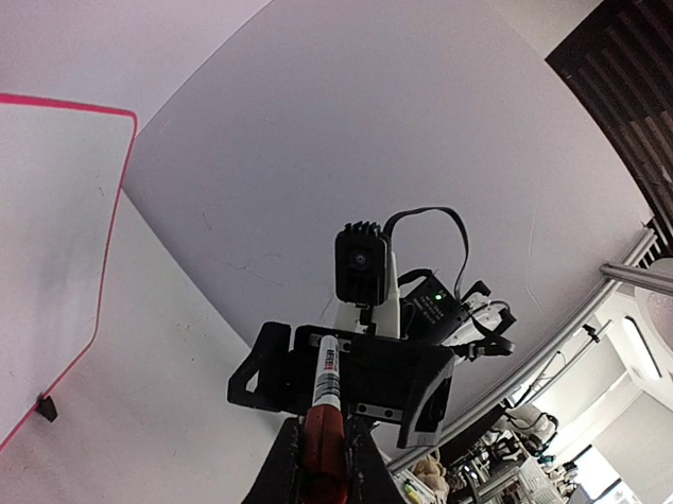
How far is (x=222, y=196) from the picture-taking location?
79.1cm

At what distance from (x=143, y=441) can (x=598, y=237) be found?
945 mm

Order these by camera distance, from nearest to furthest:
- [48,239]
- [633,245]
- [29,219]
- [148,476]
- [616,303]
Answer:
[29,219] → [48,239] → [148,476] → [633,245] → [616,303]

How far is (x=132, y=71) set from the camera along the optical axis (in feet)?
1.987

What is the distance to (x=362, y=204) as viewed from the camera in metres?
0.756

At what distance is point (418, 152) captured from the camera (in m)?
0.730

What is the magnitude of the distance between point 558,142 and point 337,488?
0.838 meters

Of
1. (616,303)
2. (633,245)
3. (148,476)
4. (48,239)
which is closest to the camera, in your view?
(48,239)

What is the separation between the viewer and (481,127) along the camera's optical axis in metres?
0.704

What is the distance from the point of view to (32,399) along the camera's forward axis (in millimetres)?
254

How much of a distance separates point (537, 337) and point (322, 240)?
0.540 m

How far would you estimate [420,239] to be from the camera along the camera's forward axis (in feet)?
2.444

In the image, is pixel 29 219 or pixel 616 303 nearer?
pixel 29 219

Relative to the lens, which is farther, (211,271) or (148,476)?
(211,271)

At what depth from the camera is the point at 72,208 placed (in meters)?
0.269

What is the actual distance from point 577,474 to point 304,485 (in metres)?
3.119

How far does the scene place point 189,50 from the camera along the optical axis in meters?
0.692

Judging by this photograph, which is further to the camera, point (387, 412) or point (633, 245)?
point (633, 245)

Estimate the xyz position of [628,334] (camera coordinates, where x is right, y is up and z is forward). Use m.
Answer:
(3.202, -0.915, 2.995)

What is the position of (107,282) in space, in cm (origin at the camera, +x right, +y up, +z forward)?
(-38.4, -5.3, 52.3)

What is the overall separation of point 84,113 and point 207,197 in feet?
1.887

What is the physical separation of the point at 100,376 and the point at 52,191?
0.908 feet

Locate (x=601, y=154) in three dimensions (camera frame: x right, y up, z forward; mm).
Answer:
(616, 223, 663)
